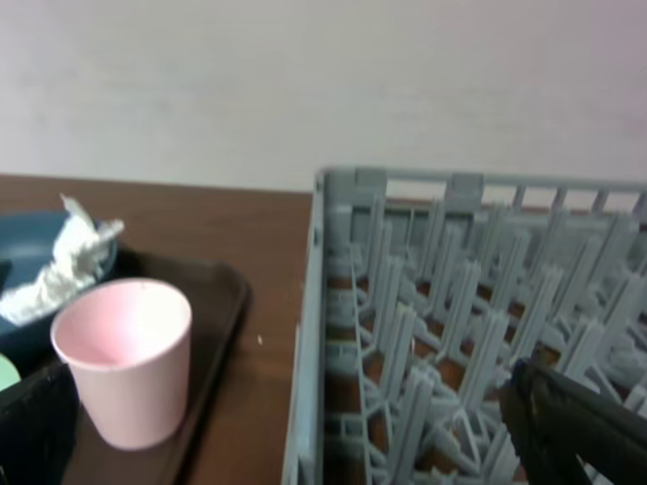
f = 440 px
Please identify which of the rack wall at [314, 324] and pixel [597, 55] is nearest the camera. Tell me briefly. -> It looks like the rack wall at [314, 324] is nearer.
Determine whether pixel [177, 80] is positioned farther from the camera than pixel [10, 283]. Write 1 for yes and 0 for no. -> 1
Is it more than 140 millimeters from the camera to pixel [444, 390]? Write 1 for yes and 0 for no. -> 1
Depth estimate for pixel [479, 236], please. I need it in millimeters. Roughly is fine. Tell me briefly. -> 466 millimeters.
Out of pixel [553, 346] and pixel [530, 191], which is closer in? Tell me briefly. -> Pixel [553, 346] is in front.
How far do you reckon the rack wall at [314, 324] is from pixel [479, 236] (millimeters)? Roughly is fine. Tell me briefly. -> Roughly 293 millimeters in a straight line.
